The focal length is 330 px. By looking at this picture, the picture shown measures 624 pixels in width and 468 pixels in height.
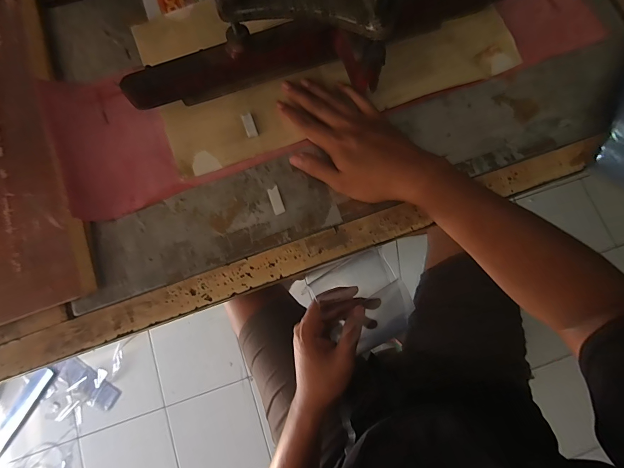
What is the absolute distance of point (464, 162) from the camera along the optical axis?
1.279ft

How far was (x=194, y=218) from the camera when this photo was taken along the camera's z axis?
0.368 meters

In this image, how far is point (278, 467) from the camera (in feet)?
1.278

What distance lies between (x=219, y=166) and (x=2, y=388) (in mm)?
1379

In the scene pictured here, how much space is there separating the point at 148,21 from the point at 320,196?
0.328 meters

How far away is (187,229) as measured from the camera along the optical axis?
36.5 centimetres

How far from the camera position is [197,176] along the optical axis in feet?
1.247

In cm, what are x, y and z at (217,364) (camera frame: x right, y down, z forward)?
(-35.2, 48.5, 121.1)

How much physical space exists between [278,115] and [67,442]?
1.412 metres

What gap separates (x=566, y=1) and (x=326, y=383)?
0.586 meters

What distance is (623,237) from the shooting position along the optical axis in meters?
1.491

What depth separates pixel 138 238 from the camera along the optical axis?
361 mm

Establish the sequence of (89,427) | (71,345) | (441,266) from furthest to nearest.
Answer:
(89,427)
(441,266)
(71,345)

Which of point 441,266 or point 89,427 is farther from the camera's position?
point 89,427

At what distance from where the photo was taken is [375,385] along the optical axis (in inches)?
20.77

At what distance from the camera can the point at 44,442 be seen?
114.6cm

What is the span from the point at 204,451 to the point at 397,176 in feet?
4.138

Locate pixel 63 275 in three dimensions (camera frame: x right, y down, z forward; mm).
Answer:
(-262, 43, 344)

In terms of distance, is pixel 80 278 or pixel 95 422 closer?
pixel 80 278

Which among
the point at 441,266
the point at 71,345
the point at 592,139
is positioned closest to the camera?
the point at 71,345

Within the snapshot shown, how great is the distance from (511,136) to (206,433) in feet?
4.251

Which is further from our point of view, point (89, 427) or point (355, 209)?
point (89, 427)

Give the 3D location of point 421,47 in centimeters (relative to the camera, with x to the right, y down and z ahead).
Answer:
(13.8, -23.5, 41.1)
